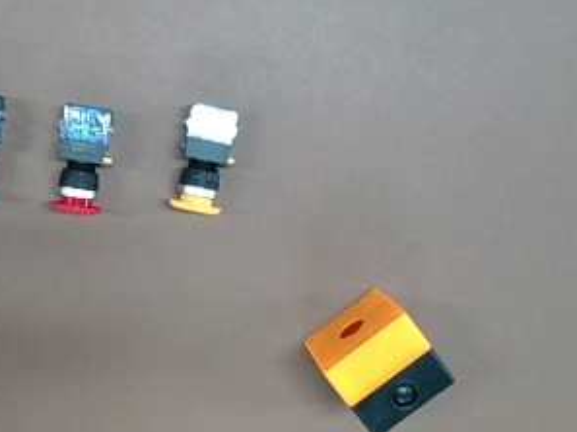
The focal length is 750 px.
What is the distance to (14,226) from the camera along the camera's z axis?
1.804 ft

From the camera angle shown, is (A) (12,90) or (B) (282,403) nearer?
(A) (12,90)

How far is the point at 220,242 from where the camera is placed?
0.580 metres

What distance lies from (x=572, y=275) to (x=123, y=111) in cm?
37.7

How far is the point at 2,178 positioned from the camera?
54.3 centimetres

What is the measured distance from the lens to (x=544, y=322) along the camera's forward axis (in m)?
0.636

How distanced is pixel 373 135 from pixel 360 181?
0.036m

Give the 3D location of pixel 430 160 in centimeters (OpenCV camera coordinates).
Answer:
(10.6, -4.2, 59.9)

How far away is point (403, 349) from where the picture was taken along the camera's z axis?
536mm

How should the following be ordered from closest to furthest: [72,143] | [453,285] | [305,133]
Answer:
[72,143] → [305,133] → [453,285]

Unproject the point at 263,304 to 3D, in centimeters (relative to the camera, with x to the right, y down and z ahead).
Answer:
(-2.1, 7.0, 59.4)

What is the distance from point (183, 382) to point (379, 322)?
0.164 metres

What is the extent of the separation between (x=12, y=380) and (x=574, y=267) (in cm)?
45.5

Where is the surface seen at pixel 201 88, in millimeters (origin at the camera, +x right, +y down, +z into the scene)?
(-66, -94, 559)

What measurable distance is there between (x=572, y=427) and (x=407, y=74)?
325 millimetres

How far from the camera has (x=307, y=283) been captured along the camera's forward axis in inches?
23.52

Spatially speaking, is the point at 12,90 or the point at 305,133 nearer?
the point at 12,90

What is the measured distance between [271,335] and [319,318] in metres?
0.041

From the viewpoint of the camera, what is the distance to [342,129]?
583 mm

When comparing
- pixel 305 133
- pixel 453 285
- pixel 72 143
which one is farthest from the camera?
pixel 453 285

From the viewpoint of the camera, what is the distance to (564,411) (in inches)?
25.66

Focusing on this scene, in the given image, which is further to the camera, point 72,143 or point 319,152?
point 319,152

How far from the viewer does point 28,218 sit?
1.807 feet
